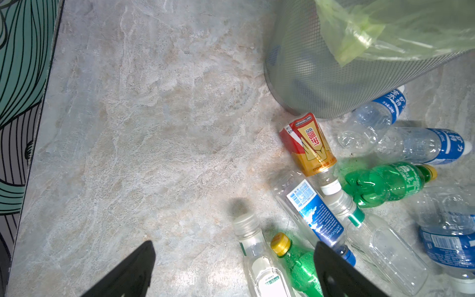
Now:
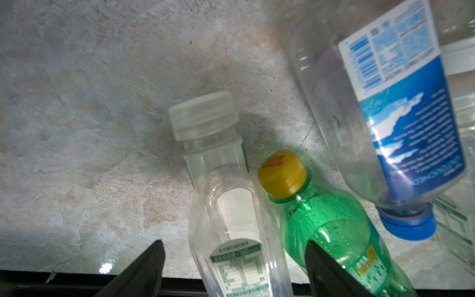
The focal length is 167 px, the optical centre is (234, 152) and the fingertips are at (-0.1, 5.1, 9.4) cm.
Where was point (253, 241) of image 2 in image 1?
[274, 275]
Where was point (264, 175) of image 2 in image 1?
[273, 245]
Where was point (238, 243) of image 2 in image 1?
[268, 277]
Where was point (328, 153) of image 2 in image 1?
[300, 231]
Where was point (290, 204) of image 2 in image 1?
[286, 258]
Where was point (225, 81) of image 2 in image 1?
[248, 205]
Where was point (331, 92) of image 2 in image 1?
[290, 208]
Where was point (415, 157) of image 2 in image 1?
[323, 228]
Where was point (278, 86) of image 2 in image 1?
[270, 203]
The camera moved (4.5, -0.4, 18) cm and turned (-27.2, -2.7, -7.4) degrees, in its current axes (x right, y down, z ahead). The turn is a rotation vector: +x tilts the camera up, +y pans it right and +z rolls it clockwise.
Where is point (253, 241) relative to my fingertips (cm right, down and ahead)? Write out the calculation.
In image 1: (274, 275)
Lens distortion: small, but non-square pixels can throw off triangulation
Estimated depth ≈ 9.2 cm
Right of the camera ≈ 1.1 cm
Down from the camera ≈ 4.6 cm
From the fingertips = (right, down, depth) − fingertips = (1.1, 4.6, 9.2) − (-0.1, 5.1, 9.4) = (1.2, -0.5, -0.2) cm
Between the fingers? yes
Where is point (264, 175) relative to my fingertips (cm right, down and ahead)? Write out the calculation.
In image 1: (273, 245)
Lens distortion: small, but non-square pixels can throw off triangulation
Estimated depth ≈ 10.6 cm
Right of the camera = (x − centre x) × depth / focal length = (264 − 234) × 10.6 / 167 = 1.9 cm
Down from the camera = (y − centre y) × depth / focal length = (175 − 152) × 10.6 / 167 = 1.5 cm
From the fingertips = (right, down, depth) − fingertips = (1.9, 1.5, 10.6) − (-0.1, 5.1, 9.4) = (2.0, -3.6, 1.2) cm
Between the fingers? no
